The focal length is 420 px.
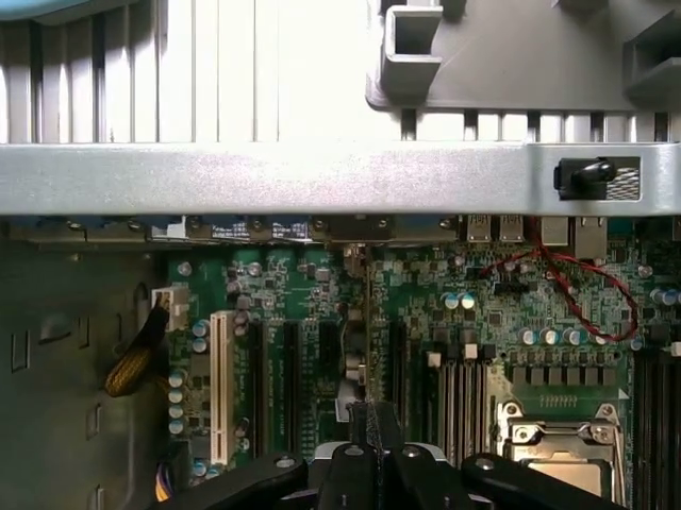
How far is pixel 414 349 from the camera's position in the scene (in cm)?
24.6

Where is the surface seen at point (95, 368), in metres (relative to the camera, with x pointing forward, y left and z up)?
(0.190, 0.112, -0.050)

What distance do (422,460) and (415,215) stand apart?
59 mm

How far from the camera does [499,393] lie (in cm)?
24.5

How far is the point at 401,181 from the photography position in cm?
9.5

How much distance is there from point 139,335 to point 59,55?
201mm

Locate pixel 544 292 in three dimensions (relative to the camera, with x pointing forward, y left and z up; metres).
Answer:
(0.244, -0.120, -0.019)

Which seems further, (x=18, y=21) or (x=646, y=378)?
(x=18, y=21)

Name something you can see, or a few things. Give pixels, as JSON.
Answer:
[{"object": "gpu", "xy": [367, 340]}]

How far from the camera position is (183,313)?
0.784 feet

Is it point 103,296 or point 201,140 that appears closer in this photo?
point 103,296

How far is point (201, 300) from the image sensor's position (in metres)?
0.25

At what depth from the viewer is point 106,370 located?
20.0cm

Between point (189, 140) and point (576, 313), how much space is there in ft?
0.84

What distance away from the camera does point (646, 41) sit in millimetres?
241

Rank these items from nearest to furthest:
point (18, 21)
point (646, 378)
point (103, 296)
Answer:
point (103, 296)
point (646, 378)
point (18, 21)

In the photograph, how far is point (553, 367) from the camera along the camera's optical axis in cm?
24.1
